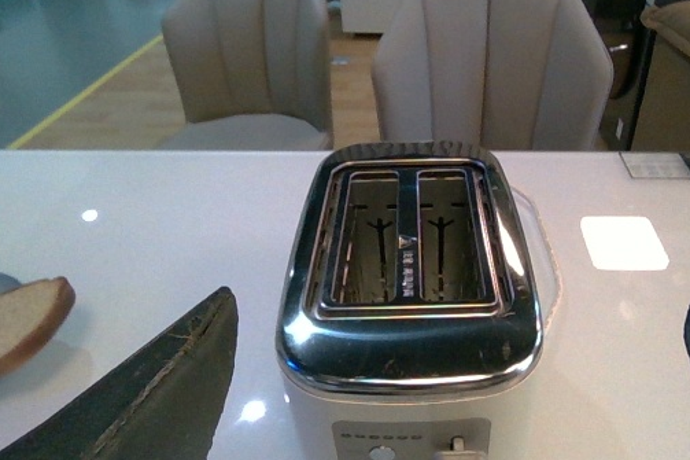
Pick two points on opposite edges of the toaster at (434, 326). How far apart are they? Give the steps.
Actual size ~ 14.6 cm
Opposite edges: (277, 326), (541, 326)
Size in pixels = 541 - 277 = 264 px
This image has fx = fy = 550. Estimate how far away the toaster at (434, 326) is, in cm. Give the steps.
Depth = focal length * actual size / size in pixels = 550 * 14.6 / 264 = 30.4 cm
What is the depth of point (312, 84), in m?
1.483
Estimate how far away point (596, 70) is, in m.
1.093
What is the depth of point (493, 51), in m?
1.202
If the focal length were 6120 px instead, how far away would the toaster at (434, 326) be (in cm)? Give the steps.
Depth = focal length * actual size / size in pixels = 6120 * 14.6 / 264 = 338.5 cm
